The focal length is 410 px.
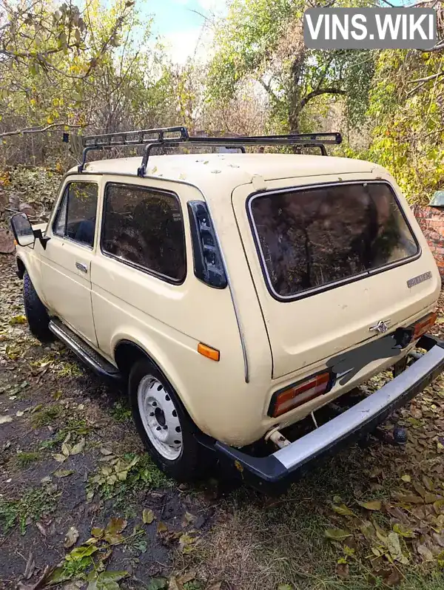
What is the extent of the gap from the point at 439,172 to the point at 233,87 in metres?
9.83

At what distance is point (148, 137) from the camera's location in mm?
8195

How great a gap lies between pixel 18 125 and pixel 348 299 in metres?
10.5

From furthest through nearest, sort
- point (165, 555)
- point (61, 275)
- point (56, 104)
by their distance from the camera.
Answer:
point (56, 104), point (61, 275), point (165, 555)

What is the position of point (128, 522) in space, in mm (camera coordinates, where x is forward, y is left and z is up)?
(2395, 552, -1343)

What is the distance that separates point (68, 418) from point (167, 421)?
1230mm

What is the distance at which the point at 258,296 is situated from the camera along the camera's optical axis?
6.11ft

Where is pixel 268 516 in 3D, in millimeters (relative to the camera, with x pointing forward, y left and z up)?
(2391, -277, -1306)

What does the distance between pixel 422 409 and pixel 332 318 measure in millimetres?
1878

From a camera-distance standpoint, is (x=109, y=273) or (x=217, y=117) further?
(x=217, y=117)

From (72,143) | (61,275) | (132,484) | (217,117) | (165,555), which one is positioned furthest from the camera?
(217,117)

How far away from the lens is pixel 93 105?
918cm

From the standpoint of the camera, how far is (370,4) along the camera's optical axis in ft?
23.0

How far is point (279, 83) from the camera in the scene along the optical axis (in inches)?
511

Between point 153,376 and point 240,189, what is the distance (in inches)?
49.3

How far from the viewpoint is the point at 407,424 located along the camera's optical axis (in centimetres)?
317

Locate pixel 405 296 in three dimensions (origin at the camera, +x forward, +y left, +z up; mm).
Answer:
(2441, -1102, -7)

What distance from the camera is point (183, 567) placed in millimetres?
2131

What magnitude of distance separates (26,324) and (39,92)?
4310 millimetres

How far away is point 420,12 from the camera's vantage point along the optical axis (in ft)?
16.9

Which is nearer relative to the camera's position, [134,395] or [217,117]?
[134,395]

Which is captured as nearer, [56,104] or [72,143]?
[56,104]

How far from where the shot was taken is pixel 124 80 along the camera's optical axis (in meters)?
9.52
